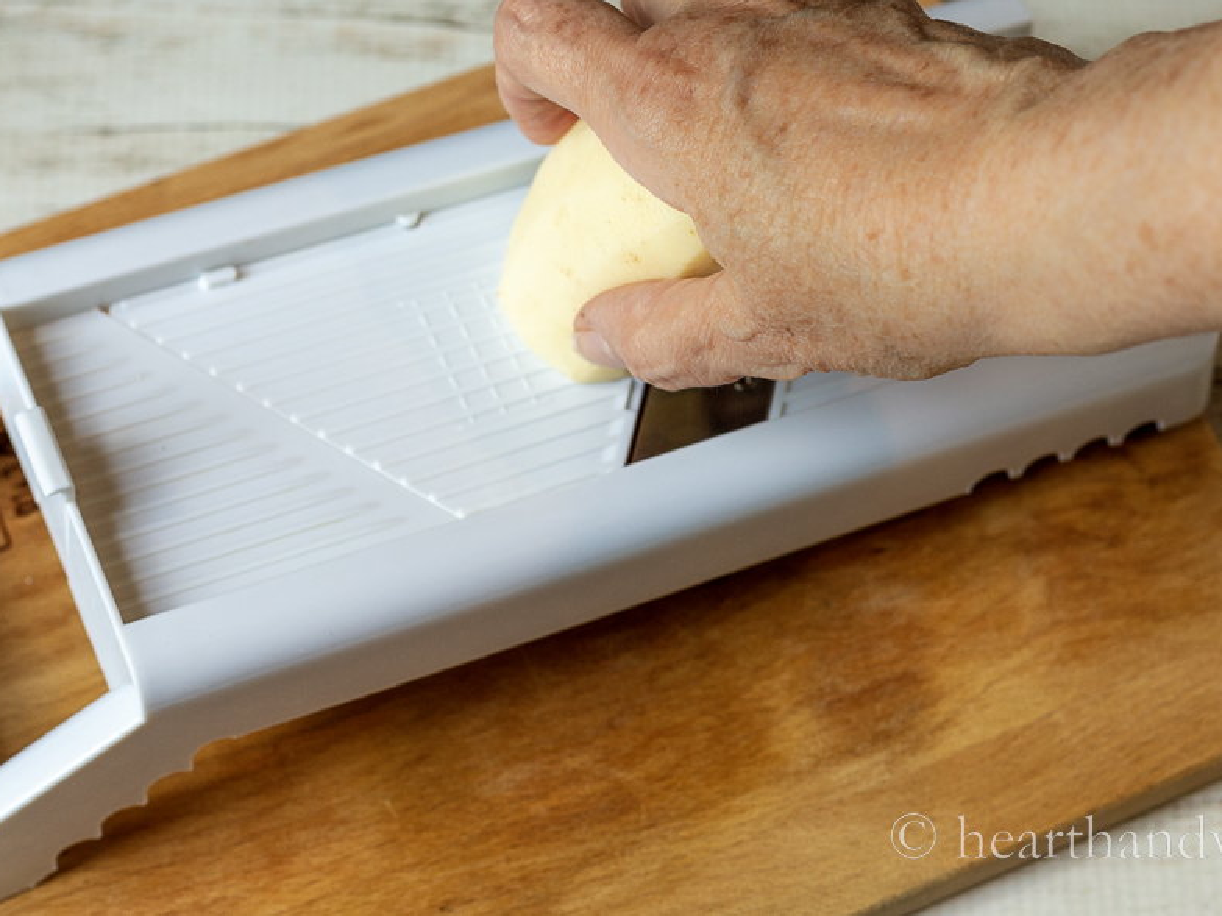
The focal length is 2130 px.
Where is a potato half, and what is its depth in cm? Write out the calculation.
Pixel: (587, 247)
Endpoints: (534, 351), (623, 169)
Span in the image = √((623 - 534)² + (351 - 169)²) = 203 px
Actual span ≈ 4.6 cm
Distance = focal length · actual span / span in the image = 2130 · 4.6 / 203 = 48.3 cm
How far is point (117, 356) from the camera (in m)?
0.500
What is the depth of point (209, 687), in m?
0.455
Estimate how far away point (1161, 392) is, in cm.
52.9
